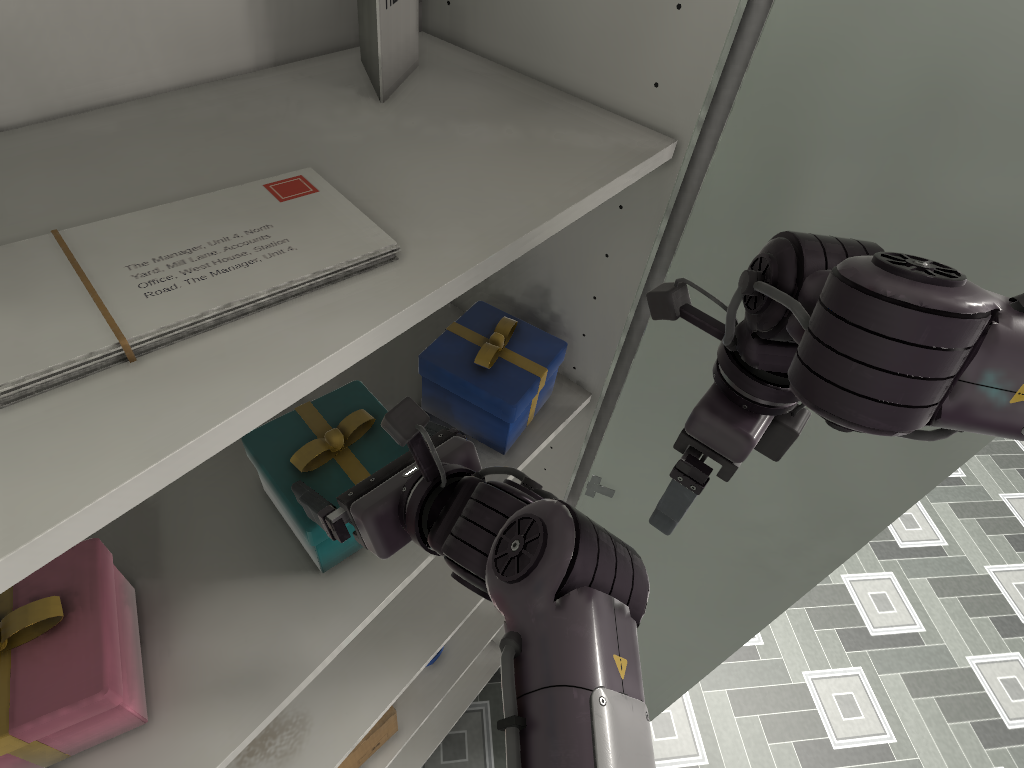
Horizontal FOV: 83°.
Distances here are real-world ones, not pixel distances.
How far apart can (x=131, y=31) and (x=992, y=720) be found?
100.98 inches

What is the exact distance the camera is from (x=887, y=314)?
263 mm

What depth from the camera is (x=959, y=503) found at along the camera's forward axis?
2.329 meters

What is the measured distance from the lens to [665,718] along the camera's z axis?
5.460 feet

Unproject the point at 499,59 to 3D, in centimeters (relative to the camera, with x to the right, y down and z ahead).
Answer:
(-1.4, -35.5, 63.3)

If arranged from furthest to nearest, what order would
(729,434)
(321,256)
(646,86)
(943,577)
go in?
1. (943,577)
2. (646,86)
3. (729,434)
4. (321,256)

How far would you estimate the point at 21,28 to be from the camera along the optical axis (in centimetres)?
40.3

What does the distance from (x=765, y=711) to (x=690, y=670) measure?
0.647 metres

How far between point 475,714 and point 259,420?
1.596m

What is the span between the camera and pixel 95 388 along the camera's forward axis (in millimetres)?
280

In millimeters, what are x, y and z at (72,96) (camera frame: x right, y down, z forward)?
(-339, -222, 447)

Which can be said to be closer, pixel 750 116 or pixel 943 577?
pixel 750 116

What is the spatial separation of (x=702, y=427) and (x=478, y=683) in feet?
4.679

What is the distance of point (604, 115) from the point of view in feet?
1.888

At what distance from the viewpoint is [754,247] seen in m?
0.589

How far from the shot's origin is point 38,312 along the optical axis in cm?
29.1

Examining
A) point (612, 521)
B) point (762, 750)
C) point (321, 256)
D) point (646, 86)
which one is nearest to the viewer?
point (321, 256)

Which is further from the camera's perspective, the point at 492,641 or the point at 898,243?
the point at 492,641

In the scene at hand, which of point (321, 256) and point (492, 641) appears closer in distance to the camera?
point (321, 256)

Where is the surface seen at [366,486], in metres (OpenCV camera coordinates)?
(-0.117, 0.082, 0.464)

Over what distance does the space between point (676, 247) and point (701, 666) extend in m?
1.001

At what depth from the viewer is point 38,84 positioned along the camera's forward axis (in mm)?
426

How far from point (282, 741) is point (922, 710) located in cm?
190.7
